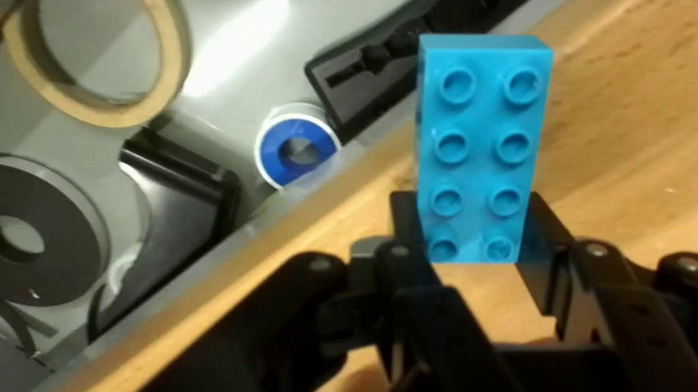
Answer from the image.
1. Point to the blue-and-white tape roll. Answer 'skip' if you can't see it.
274,152
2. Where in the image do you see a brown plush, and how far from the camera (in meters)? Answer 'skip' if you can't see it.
skip
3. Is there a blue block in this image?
Yes.
